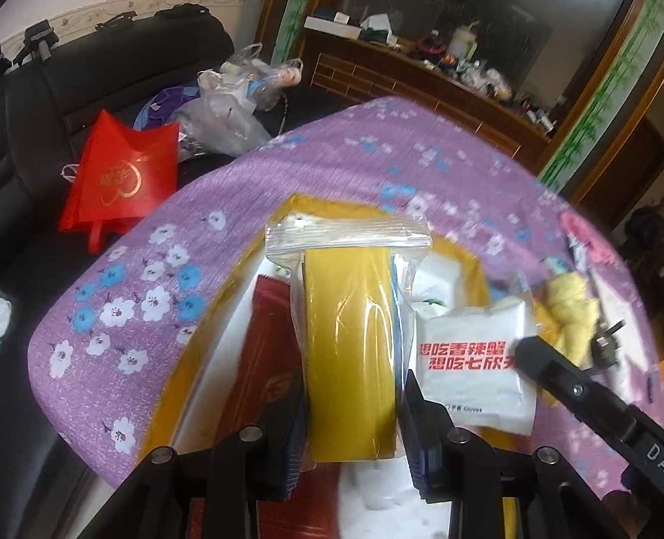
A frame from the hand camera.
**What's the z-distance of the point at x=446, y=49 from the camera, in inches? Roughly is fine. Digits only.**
40

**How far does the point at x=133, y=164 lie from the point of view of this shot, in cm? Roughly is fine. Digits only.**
54

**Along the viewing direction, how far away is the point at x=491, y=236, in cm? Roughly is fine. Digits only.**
35

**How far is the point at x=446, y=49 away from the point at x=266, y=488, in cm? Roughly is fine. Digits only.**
150

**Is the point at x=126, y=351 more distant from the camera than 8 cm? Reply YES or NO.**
YES

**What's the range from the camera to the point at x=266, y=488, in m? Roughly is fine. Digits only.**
0.06

